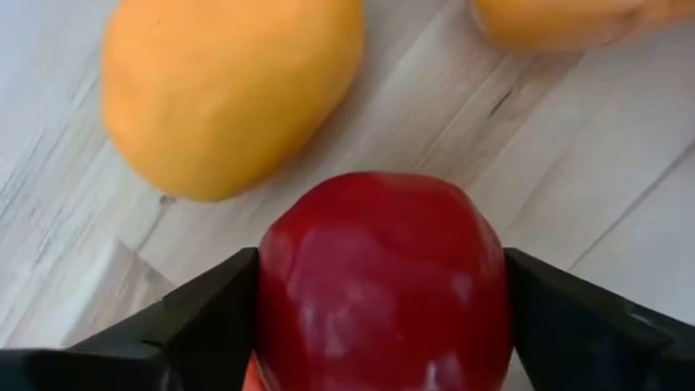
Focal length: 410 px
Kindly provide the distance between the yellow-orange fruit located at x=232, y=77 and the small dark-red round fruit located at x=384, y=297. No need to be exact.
2 inches.
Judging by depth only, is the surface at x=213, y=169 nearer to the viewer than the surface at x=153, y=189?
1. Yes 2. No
1
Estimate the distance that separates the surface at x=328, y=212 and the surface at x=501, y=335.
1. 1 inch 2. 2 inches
2
